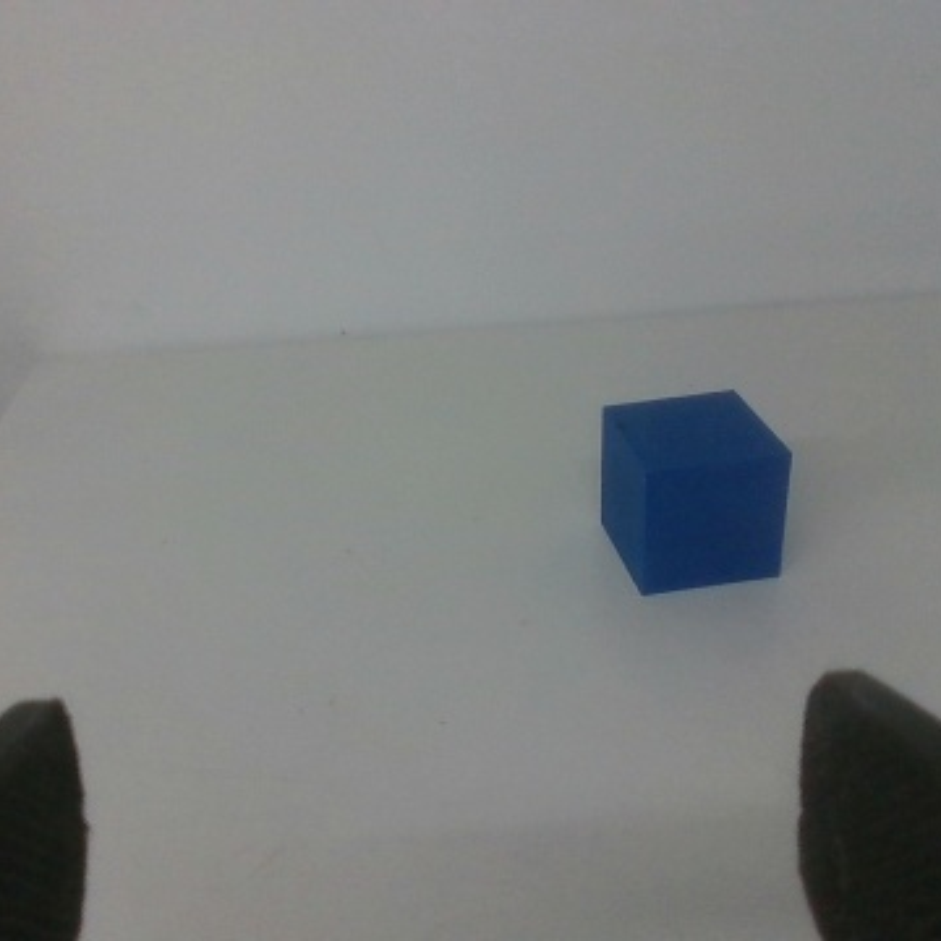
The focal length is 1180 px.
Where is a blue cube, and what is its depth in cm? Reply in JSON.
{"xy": [693, 469], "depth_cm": 39.0}
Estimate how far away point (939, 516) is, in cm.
44.7
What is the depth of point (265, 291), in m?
0.62
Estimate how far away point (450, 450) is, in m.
0.52
